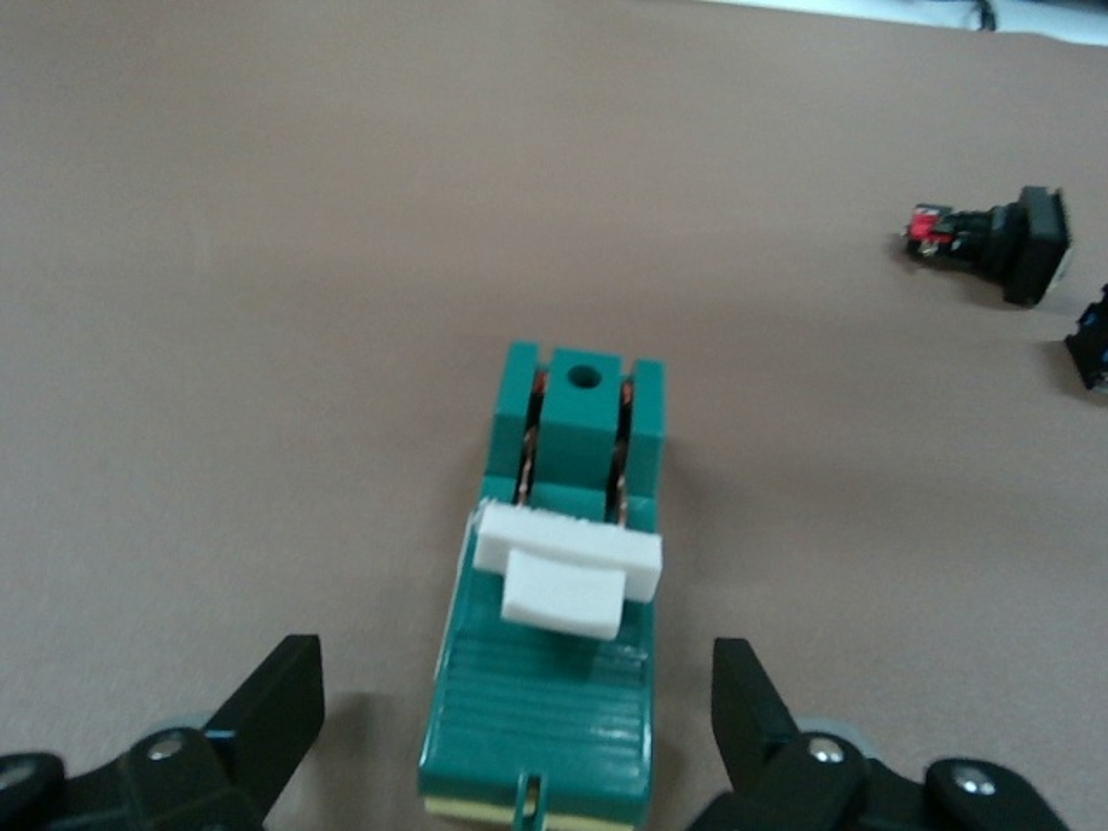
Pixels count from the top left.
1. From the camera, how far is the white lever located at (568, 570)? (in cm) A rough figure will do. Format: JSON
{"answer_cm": 13}
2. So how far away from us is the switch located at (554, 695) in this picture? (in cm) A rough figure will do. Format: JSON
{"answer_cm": 13}
